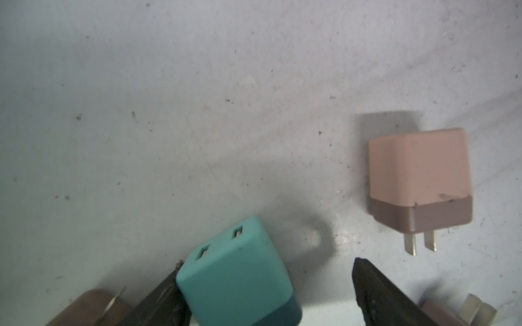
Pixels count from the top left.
wrist camera vertical offset from the gripper axis to the pinkish-tan plug at (418, 174) -> up by 4.6 centimeters
Which side of the fingers is the boxy teal plug at (237, 279) on, and how far over? -> left by 1.2 centimeters
Compared with the jaws, is the pinkish-tan plug at (418, 174) on the left or the right? -> right
Looking down the gripper's axis, how far ahead of the tips is the pinkish-tan plug at (418, 174)? -> 1.0 centimeters
